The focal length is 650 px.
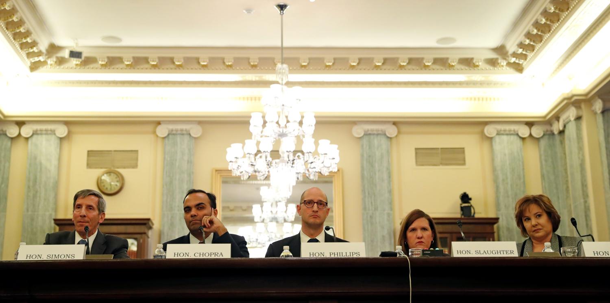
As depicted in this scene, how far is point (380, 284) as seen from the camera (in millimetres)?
2922

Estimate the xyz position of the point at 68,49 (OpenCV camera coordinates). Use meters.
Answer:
(-3.05, -1.32, 8.45)

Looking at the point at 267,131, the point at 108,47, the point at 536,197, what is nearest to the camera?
the point at 536,197

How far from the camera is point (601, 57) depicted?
7.75 metres

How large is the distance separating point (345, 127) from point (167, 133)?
2504mm

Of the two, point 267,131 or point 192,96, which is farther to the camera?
point 192,96

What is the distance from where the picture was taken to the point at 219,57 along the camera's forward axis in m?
8.64

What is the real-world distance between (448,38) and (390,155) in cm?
183

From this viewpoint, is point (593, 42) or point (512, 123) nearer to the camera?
point (593, 42)

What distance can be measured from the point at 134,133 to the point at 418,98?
13.2 feet

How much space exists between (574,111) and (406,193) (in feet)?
7.93

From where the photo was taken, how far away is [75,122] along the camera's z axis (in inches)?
359

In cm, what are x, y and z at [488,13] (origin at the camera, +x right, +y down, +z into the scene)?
(214, -161, 766)

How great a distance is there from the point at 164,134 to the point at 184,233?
143 cm

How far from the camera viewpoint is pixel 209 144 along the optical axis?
9.20 metres

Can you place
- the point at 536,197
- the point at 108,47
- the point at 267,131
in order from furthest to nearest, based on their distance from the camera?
the point at 108,47 → the point at 267,131 → the point at 536,197

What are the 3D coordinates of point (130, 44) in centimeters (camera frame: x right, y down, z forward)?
(-226, -138, 848)

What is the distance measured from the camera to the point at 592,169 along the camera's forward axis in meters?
8.09

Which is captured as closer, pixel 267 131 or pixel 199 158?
pixel 267 131

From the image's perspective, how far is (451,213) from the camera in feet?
29.4

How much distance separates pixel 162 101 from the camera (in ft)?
30.3

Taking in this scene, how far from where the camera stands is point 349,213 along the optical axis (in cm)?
898

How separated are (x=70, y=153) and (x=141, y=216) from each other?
1367 millimetres
